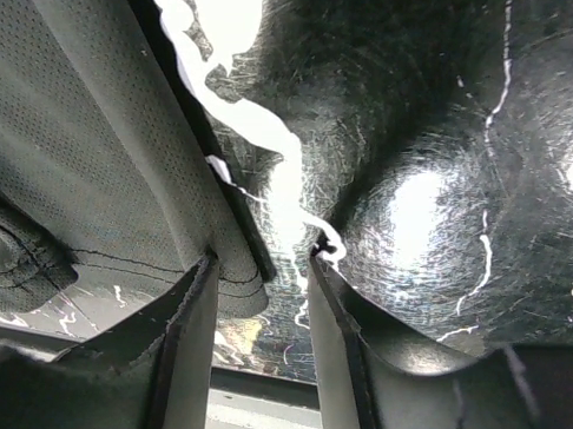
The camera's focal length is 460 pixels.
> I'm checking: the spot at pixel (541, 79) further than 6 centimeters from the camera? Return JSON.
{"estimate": true}
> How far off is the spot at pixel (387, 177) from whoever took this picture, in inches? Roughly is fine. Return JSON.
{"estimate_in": 4}
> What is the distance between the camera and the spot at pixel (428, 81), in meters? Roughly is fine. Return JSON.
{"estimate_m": 0.09}
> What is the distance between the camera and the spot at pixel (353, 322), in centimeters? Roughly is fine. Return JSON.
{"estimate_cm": 9}
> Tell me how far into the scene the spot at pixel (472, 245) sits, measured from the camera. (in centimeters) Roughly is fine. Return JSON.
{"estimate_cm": 13}
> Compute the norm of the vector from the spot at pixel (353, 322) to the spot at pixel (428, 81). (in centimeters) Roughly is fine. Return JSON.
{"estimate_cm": 5}
